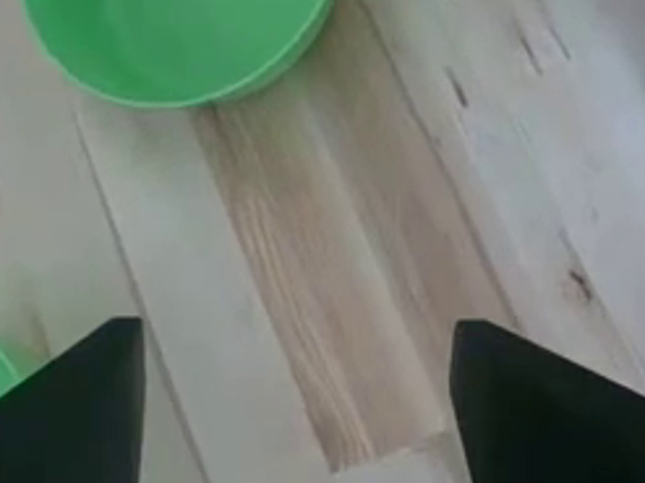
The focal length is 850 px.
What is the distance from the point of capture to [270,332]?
308mm

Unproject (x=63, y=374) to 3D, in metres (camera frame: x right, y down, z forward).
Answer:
(-0.027, 0.014, 0.085)

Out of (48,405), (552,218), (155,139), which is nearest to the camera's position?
(48,405)

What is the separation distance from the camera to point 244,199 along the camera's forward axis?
0.314 metres

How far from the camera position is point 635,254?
286mm

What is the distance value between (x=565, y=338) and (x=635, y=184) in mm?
55

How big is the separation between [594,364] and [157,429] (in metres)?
0.154

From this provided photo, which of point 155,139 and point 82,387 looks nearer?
point 82,387

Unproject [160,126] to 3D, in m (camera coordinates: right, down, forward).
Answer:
(-0.064, -0.045, 0.323)

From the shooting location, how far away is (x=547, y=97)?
29.5 centimetres

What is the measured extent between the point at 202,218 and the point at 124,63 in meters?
0.068

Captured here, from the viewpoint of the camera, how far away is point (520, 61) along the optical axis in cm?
29.8

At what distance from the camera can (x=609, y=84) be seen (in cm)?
29.1

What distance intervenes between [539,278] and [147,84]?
0.157 m

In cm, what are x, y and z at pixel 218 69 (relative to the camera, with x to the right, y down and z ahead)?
(-4.0, -6.6, 31.7)

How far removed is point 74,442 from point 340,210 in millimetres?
238

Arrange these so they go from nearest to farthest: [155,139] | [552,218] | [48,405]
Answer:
[48,405], [552,218], [155,139]

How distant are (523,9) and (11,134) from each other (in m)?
0.204

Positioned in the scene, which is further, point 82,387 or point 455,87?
point 455,87

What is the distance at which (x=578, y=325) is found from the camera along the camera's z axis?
287 millimetres

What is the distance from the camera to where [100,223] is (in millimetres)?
325

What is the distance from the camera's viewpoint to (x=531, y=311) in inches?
11.44

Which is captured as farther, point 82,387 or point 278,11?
point 278,11
